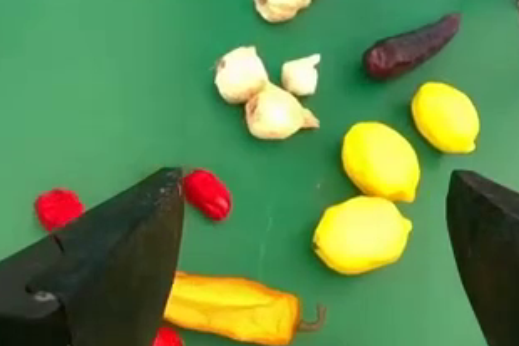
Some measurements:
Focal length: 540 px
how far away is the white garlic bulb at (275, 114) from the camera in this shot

40.4cm

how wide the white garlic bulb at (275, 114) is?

4.3cm

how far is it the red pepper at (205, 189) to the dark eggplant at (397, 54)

22.0cm

